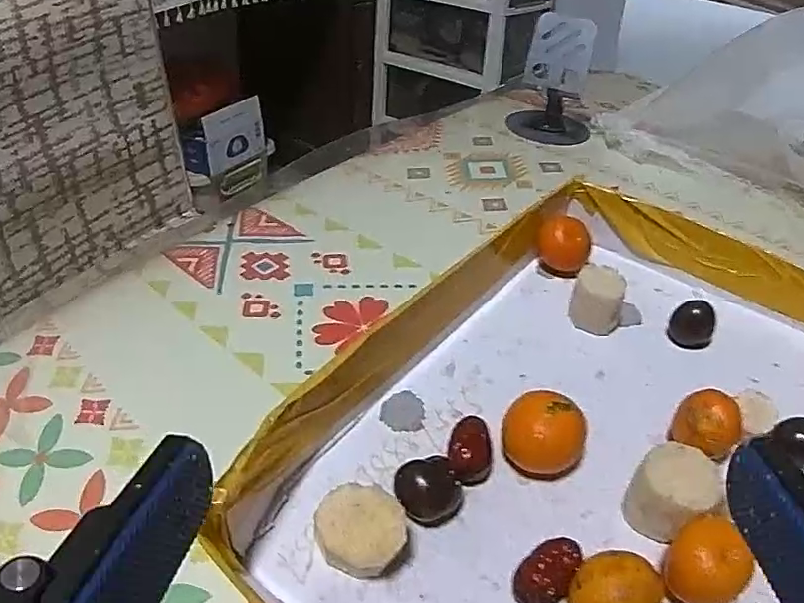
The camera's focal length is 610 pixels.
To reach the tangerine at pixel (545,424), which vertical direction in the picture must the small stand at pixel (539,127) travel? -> down
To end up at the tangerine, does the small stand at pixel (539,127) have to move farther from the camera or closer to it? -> closer
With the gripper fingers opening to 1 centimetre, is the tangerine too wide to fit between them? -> yep
